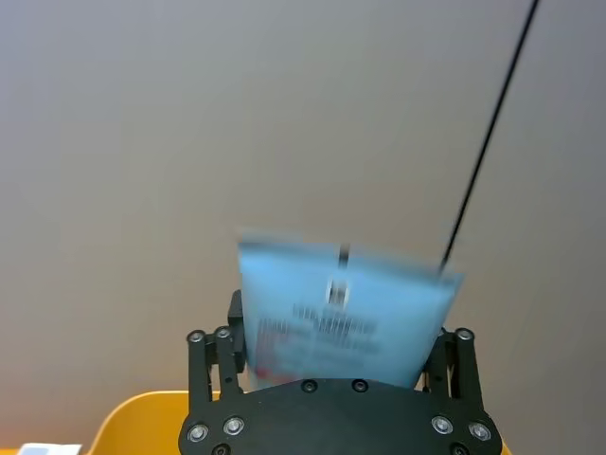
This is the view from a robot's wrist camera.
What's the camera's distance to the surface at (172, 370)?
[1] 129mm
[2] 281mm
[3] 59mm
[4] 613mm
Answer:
2
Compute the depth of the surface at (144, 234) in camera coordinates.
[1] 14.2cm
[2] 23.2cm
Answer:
2
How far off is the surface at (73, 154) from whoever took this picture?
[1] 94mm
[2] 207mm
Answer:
2
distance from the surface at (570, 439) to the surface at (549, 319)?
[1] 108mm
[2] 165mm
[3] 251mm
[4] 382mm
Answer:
2
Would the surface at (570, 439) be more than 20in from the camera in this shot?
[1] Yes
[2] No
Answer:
2
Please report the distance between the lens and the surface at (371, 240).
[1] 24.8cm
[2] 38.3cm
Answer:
1
